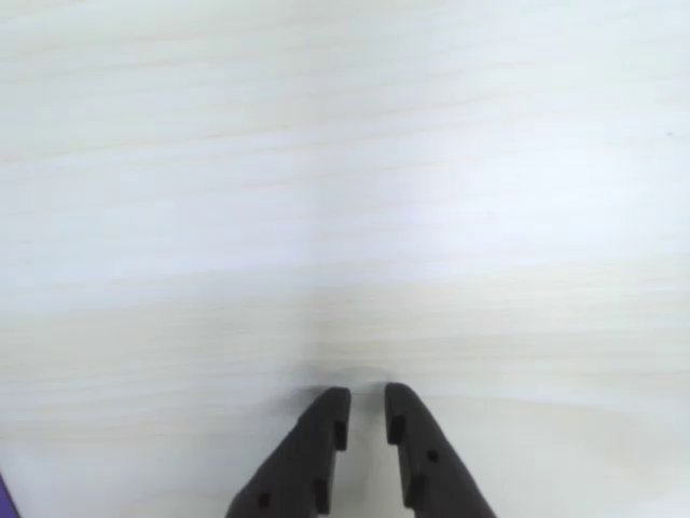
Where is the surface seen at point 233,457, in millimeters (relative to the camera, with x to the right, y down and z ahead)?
(-29, 63, 136)

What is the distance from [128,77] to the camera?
131mm

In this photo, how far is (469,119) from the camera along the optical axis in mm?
124

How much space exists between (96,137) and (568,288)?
17.0cm

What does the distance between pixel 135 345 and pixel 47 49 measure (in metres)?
0.111

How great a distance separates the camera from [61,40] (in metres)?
0.132

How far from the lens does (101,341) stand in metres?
0.137

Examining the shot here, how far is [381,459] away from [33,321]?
0.137m

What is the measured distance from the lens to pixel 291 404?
0.134m

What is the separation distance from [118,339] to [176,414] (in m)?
0.035

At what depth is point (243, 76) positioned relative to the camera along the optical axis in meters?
0.128

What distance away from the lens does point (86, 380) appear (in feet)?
0.454

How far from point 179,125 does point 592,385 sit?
16.7 cm

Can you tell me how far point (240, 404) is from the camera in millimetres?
135

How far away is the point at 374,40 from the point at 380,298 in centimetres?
8.5

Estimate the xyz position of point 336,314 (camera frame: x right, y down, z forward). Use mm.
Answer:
(8, 11, 131)

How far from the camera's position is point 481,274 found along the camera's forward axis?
127mm

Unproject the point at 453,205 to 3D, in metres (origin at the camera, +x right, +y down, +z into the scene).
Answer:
(0.047, -0.026, 0.126)
